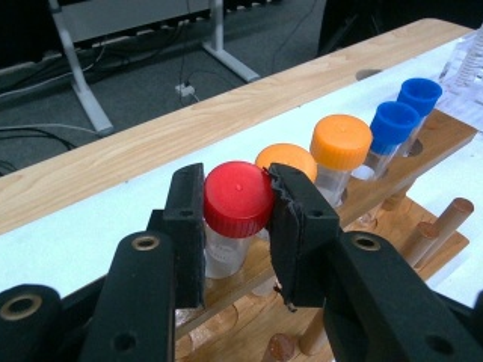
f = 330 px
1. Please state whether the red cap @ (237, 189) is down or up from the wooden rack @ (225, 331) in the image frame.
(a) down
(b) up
b
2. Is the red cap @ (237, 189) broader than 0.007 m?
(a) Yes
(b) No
a
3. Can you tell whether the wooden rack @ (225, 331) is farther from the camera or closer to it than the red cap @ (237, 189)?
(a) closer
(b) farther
b
